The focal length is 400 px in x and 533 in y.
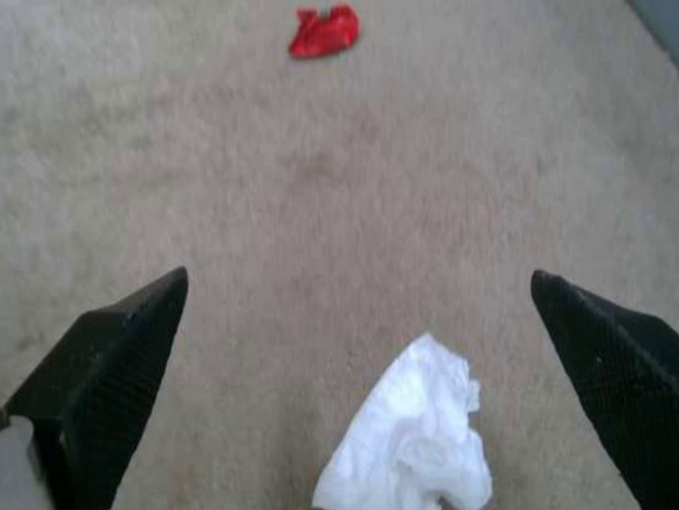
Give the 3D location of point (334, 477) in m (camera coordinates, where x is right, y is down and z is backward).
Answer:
(-0.003, 0.076, -0.179)

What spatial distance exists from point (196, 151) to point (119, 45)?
117mm

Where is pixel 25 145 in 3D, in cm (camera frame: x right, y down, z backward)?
(-20.8, -5.4, -25.2)

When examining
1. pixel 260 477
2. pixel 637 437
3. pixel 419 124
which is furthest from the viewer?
pixel 419 124

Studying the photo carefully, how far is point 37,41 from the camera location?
301 mm

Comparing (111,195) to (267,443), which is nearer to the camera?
(267,443)

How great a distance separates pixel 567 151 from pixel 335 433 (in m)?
0.241

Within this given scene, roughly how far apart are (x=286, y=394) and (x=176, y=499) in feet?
0.195

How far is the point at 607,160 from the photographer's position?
0.997 ft

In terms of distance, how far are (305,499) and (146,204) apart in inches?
6.33

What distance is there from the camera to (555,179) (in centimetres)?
28.8

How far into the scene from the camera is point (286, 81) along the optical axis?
0.306 m

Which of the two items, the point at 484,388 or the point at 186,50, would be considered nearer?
the point at 484,388

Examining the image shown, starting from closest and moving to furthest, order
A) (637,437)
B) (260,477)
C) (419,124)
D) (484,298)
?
(637,437) → (260,477) → (484,298) → (419,124)

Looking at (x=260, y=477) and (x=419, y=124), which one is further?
(x=419, y=124)

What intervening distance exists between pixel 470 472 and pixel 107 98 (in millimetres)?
295

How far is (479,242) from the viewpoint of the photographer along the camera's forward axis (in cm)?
25.3

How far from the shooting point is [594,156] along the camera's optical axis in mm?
304

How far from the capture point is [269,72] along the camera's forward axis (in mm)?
309

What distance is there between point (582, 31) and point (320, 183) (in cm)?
30.3

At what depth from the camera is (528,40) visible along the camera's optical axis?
0.371 m

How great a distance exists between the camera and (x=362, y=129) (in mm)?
290

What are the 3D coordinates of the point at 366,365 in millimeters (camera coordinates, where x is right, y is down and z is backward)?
(14, 43, -207)
